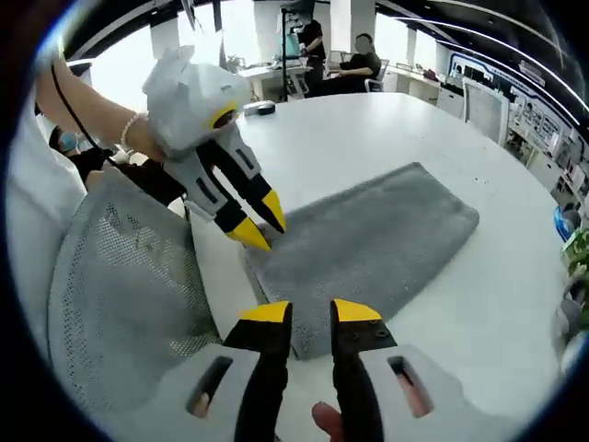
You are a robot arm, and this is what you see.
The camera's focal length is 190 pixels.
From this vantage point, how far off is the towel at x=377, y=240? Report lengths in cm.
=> approximately 23.8 cm
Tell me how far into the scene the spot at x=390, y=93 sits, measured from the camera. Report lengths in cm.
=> approximately 86.0 cm
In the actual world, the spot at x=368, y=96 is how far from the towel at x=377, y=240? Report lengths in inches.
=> approximately 32.5 in
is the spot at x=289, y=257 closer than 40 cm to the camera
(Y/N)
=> Y
